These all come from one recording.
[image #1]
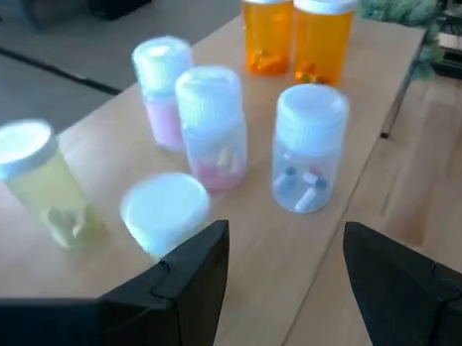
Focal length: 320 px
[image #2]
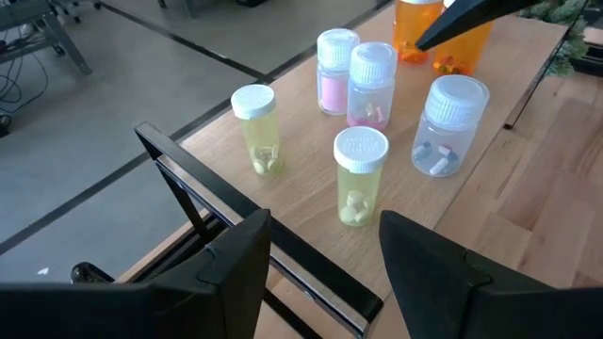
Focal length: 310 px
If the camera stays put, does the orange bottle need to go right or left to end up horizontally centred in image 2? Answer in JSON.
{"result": "left"}
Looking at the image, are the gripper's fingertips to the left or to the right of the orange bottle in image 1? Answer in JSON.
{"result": "left"}
